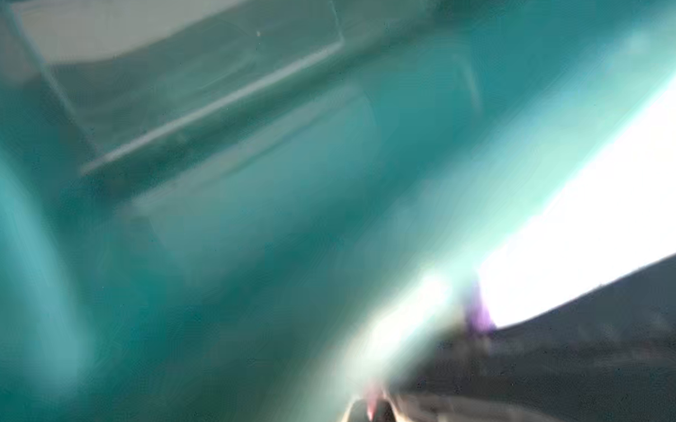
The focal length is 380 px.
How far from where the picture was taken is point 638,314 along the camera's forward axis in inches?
2.42

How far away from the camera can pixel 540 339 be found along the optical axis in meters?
0.071

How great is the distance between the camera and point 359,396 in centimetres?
10.3

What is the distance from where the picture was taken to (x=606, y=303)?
0.218 feet

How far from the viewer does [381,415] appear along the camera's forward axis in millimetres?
81
